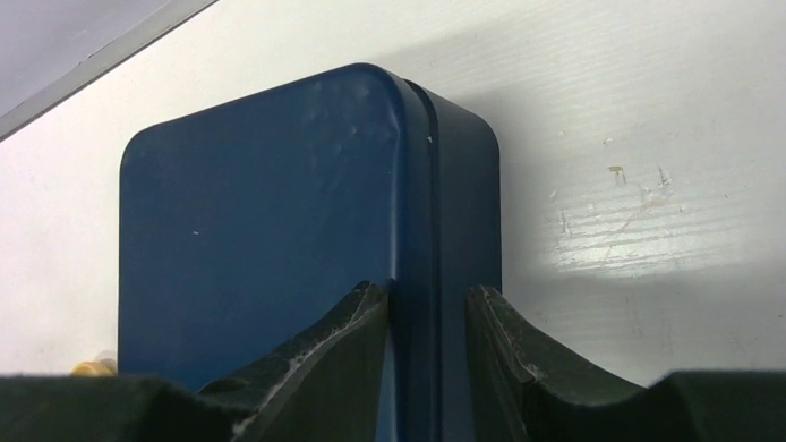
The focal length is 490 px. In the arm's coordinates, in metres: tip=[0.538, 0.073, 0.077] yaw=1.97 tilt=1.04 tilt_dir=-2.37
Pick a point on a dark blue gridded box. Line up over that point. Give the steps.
Dark blue gridded box: at (314, 188)
Spot straight below the gripper: (425, 293)
Offset right in the image: about -0.043 m
Offset up in the image: about 0.034 m
Image right, in the arm's axes = (cos(yaw), sin(yaw)) = (cos(1.97), sin(1.97)) = (-0.389, 0.921)
Image up, in the arm's axes = (-sin(yaw), cos(yaw)) = (-0.921, -0.389)
Move = offset right * image right + offset up * image up = -0.043 * (-0.389, 0.921) + 0.034 * (-0.921, -0.389) = (-0.015, -0.053) m
Target = tip + move = (0.538, 0.073) + (-0.015, -0.053) = (0.523, 0.020) m
Length of the move = sqrt((-0.015)^2 + (-0.053)^2) = 0.055 m
Lined up before moving (within 0.02 m)? 0.055 >= 0.02, so no
